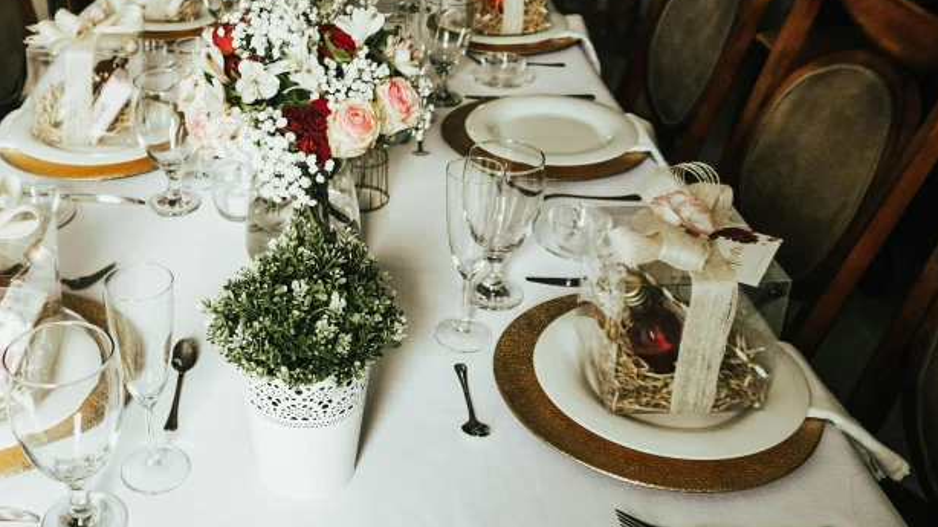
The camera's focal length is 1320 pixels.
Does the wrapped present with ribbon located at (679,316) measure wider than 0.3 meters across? nope
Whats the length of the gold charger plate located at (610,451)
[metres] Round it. 0.3 meters
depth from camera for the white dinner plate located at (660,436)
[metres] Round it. 1.2 meters
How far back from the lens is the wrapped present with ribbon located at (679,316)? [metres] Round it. 1.3 meters
